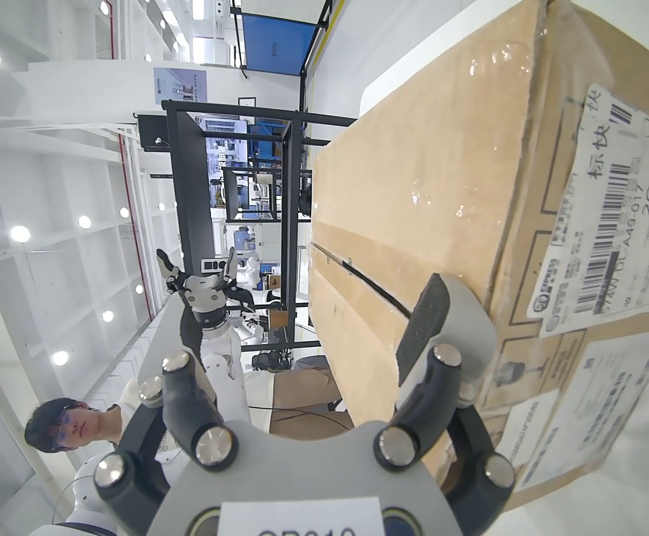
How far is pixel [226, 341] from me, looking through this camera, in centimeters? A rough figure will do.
The depth is 48 cm.
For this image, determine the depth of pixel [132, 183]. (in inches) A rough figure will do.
Roughly 171 in.
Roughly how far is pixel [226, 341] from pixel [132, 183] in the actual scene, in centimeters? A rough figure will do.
About 535 cm apart.
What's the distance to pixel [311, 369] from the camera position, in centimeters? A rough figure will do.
Somewhere near 96 cm.
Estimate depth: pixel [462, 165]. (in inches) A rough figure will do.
I'd estimate 3 in.
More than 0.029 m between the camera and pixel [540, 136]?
yes
